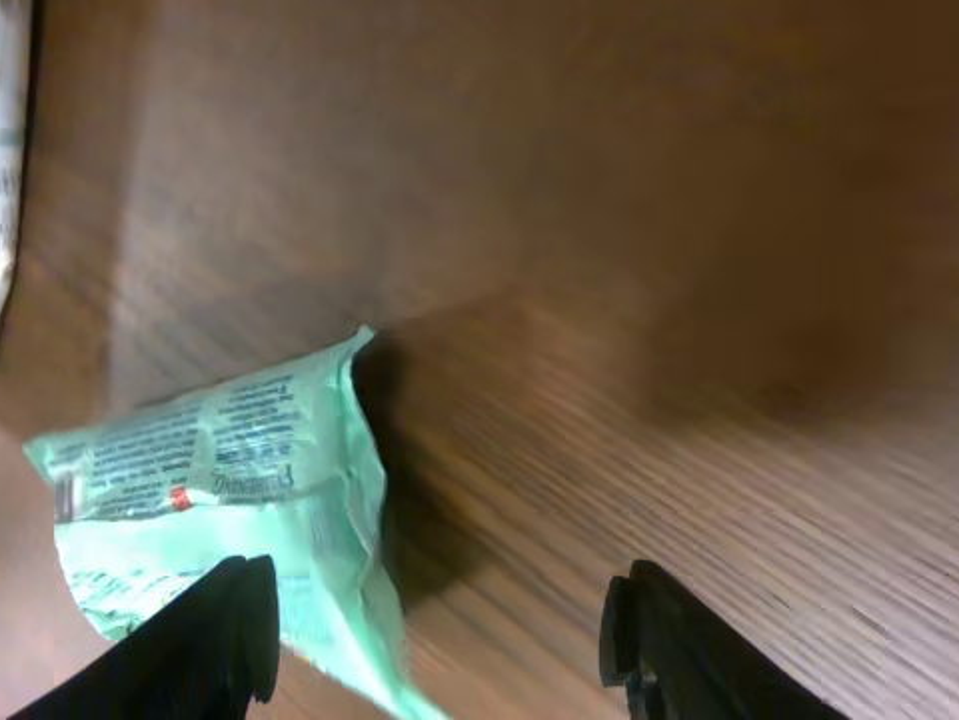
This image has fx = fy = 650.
**How big is the gap between the gripper tips and the rice bag at pixel <234, 473> (cm)? Answer in a sentence.**
The rice bag at pixel <234, 473> sits 5.8 cm from the gripper's fingertips.

